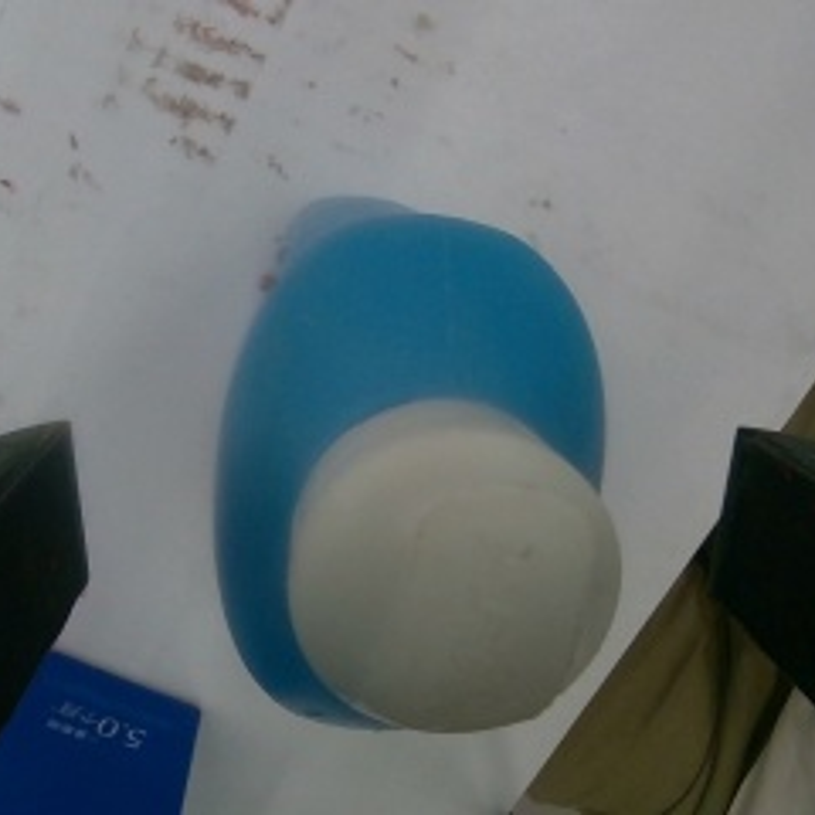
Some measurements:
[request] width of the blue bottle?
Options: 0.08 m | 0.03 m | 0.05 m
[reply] 0.05 m
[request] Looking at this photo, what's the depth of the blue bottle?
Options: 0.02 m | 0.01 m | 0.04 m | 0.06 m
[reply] 0.06 m
